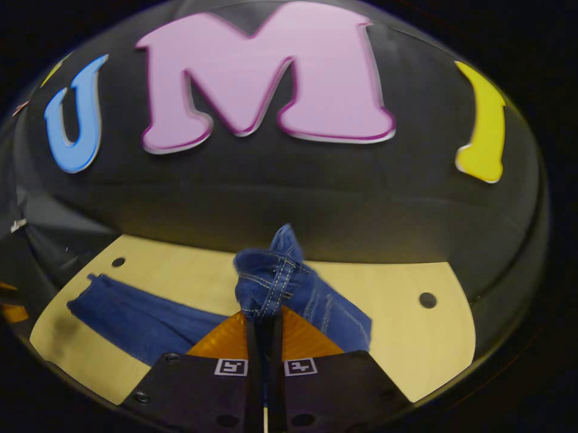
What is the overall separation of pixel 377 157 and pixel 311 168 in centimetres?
11.4

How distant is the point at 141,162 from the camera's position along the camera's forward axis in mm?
321

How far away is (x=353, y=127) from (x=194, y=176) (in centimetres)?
31.0

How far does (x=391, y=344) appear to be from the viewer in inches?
12.67

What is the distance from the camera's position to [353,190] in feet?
1.090

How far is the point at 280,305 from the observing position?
124 mm

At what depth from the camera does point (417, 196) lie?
1.050 ft

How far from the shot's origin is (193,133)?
0.276m

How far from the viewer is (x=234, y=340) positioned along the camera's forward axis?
0.074 metres

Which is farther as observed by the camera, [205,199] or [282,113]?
[205,199]

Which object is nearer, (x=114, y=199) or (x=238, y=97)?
(x=238, y=97)

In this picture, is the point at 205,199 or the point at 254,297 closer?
the point at 254,297

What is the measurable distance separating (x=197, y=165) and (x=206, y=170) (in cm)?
2.2

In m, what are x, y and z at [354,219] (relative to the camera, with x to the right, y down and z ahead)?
(0.138, 0.006, 0.387)

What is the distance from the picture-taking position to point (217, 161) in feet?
1.050

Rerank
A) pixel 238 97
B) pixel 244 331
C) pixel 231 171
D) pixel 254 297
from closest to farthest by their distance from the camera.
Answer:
pixel 244 331
pixel 254 297
pixel 238 97
pixel 231 171

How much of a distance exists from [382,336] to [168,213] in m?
0.660

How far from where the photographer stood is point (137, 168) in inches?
13.09

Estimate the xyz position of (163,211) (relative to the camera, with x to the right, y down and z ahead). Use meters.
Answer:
(-0.328, -0.018, 0.430)

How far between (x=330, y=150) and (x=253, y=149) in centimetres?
12.5

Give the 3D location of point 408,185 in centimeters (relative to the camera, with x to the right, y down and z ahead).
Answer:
(22.5, -6.5, 30.5)

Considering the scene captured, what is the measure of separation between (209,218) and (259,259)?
0.341 meters

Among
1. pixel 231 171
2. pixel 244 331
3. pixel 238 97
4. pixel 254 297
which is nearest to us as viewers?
pixel 244 331
